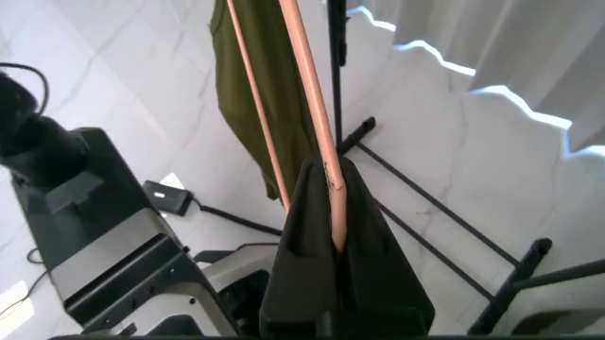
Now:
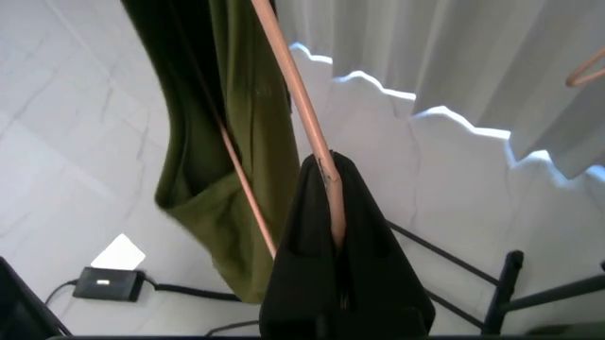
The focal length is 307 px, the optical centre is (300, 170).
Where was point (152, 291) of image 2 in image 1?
[197, 210]
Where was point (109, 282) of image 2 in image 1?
[164, 196]
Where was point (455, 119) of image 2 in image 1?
[512, 101]
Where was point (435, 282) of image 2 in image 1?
[453, 251]
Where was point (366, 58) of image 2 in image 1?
[431, 29]
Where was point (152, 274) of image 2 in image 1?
[199, 196]
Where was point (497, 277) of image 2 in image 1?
[519, 259]
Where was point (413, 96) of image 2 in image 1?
[472, 72]
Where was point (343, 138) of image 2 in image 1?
[392, 104]
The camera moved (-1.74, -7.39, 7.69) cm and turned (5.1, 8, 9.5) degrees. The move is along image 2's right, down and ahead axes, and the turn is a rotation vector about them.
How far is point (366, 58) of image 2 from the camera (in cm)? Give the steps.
Same point in image 1: (431, 29)
Lens distortion: small
Without the rotation = (431, 29) rotated by (-5.1, -8, -9.5) degrees = (359, 51)
Shift in x = 359 - 366 = -7 px, too small to triangulate
Depth ~ 138.8 cm
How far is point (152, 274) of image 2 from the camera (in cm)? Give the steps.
Same point in image 1: (199, 196)
Lens distortion: small
Without the rotation = (199, 196) rotated by (-5.1, -8, -9.5) degrees = (156, 247)
Shift in y = 247 - 274 = -27 px
Pixels from centre = 247 - 170 = 77 px
Depth = (focal length * move down - pixels from centre * move ahead) / shift = (307 * (-7.39) - 77 * 7.69) / (-27) = (-2268.73 - 592.13) / (-27) = -2860.86 / (-27) = 106.0 cm
